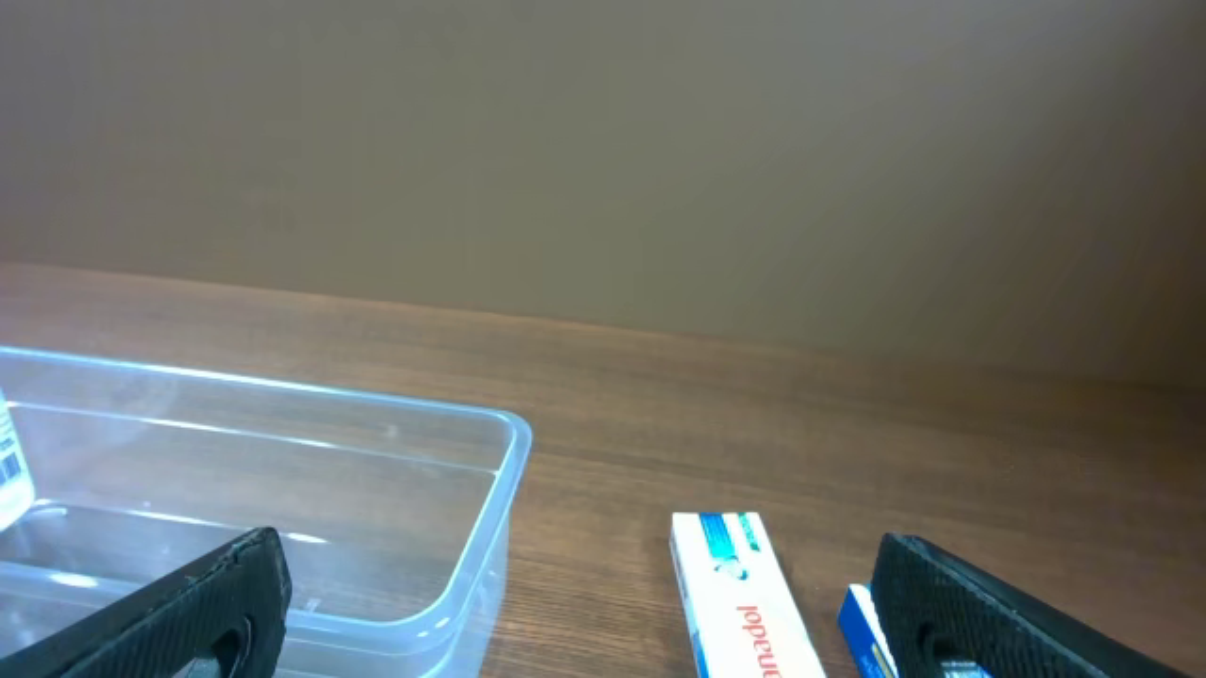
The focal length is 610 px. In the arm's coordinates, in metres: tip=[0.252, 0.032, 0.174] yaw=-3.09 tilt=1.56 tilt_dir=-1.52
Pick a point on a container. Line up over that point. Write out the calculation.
Container: at (181, 454)
Spot straight below the gripper: below the image
Offset right in the image ≈ -0.214 m
Offset up in the image ≈ 0.194 m
Image right, in the arm's axes = (cos(yaw), sin(yaw)) = (cos(-3.09), sin(-3.09)) = (-0.999, -0.052)
Image up, in the arm's axes = (-sin(yaw), cos(yaw)) = (0.052, -0.999)
Move = offset right × image right + offset up × image up = -0.214 × (-0.999, -0.052) + 0.194 × (0.052, -0.999) = (0.224, -0.183) m
New position = tip + move = (0.252, 0.032) + (0.224, -0.183) = (0.476, -0.151) m
Length of the move = √(0.224² + (-0.183)²) = 0.289 m
Lined up before the move (within 0.02 m)? 0.289 ≥ 0.02, so no
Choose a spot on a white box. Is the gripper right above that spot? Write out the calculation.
White box: at (747, 629)
Spot straight below the gripper: below the image
Offset right in the image ≈ 0.081 m
Offset up in the image ≈ 0.129 m
Image right, in the arm's axes = (cos(yaw), sin(yaw)) = (cos(-3.09), sin(-3.09)) = (-0.999, -0.052)
Image up, in the arm's axes = (-sin(yaw), cos(yaw)) = (0.052, -0.999)
Move = offset right × image right + offset up × image up = 0.081 × (-0.999, -0.052) + 0.129 × (0.052, -0.999) = (-0.074, -0.133) m
New position = tip + move = (0.252, 0.032) + (-0.074, -0.133) = (0.178, -0.101) m
Length of the move = √((-0.074)² + (-0.133)²) = 0.152 m
Lined up (within 0.02 m)? 0.152 ≥ 0.02, so no
